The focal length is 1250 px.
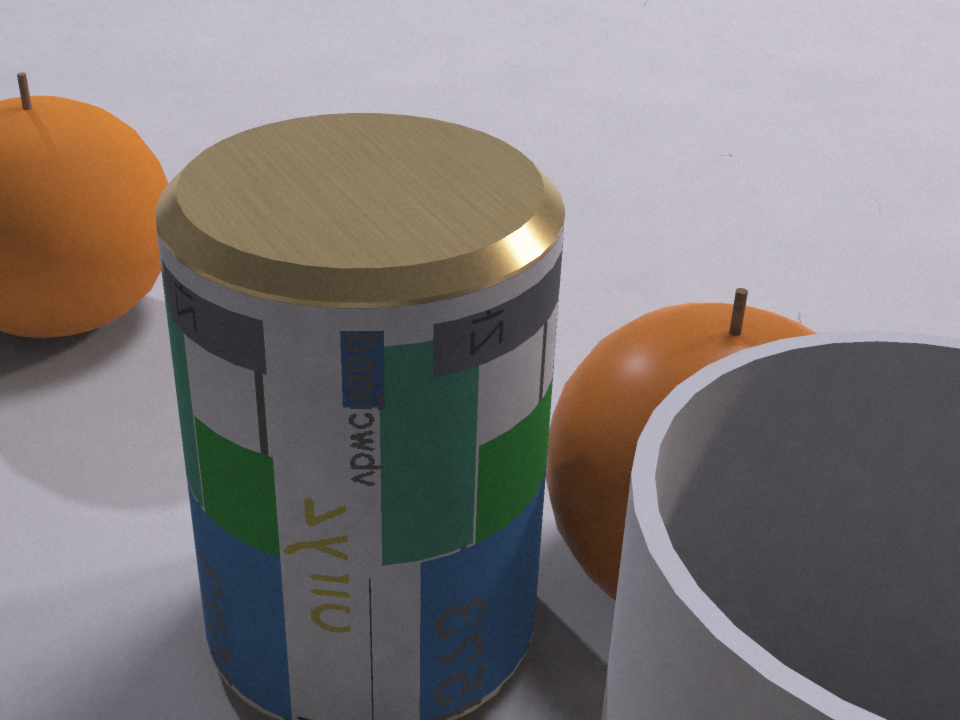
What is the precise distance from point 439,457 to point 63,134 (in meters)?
0.189

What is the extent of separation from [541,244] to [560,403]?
6.9cm

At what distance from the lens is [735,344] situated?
260 mm

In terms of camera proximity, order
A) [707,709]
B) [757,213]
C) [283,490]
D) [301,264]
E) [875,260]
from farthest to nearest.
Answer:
[757,213] > [875,260] > [283,490] > [301,264] > [707,709]

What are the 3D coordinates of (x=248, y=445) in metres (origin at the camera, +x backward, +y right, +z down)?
(-0.219, -0.040, 0.015)

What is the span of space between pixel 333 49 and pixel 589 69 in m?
0.126

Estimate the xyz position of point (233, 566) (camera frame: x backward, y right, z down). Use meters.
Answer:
(-0.239, -0.047, 0.039)

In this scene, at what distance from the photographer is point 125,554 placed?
0.303 metres

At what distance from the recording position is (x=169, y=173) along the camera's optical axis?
1.599 ft

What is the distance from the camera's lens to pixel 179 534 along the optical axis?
31.0 centimetres

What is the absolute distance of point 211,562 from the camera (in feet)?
0.808

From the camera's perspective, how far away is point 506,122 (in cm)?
54.2

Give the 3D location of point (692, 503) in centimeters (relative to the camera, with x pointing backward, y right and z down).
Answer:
(-19.0, 3.2, 2.2)

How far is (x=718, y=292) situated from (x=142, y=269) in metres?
0.187

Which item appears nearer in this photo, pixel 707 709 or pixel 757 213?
pixel 707 709

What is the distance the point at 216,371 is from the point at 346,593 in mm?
49

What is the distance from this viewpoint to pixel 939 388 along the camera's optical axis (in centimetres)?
19.2

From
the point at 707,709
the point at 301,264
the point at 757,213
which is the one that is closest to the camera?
the point at 707,709

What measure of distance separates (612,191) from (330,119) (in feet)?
0.818

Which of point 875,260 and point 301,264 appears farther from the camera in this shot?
point 875,260

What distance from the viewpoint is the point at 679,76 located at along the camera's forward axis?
59.7 centimetres

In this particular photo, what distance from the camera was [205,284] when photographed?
20.6 centimetres
